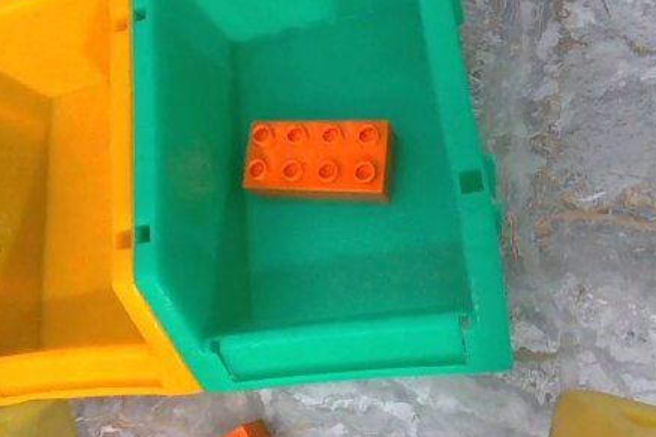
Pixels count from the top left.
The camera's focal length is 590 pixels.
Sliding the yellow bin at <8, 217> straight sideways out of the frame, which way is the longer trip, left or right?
right
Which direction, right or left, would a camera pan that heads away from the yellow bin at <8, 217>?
right
